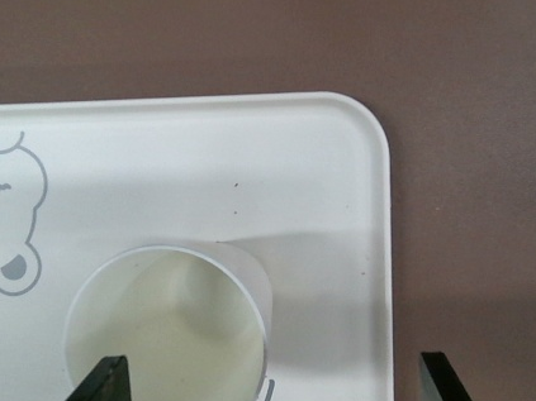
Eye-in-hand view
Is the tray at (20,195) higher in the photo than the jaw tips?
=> yes
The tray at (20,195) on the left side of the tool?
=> yes
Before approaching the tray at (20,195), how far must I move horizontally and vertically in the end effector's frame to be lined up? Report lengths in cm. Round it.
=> left 15 cm, then up 4 cm
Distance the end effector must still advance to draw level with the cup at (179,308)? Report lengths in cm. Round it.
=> 10 cm
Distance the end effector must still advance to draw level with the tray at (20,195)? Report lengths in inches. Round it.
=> 4 in
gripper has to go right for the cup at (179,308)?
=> no
